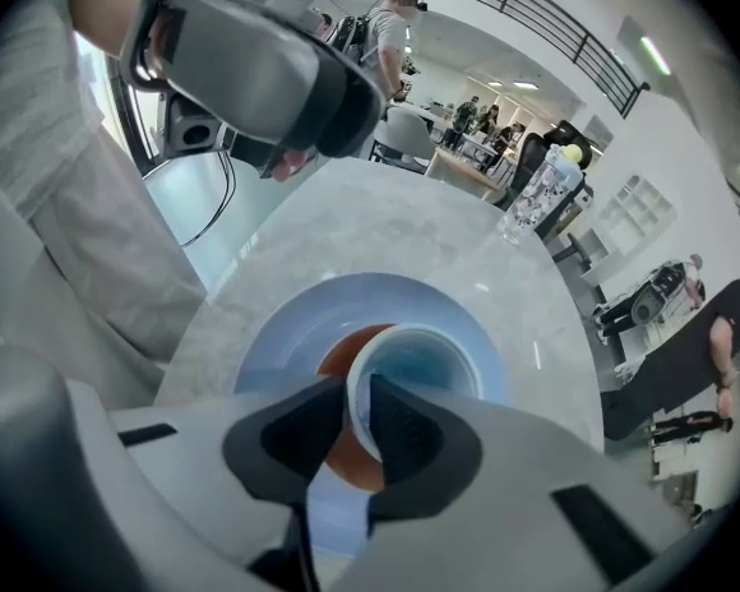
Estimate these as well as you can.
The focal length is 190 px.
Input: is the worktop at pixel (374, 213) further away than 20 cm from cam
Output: Yes
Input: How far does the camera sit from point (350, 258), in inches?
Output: 9.7 in
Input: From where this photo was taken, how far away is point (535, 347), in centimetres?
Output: 24.8 cm
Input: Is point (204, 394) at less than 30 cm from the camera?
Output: Yes
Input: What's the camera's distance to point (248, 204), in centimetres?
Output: 128.0 cm
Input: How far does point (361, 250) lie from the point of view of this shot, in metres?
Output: 0.258 m
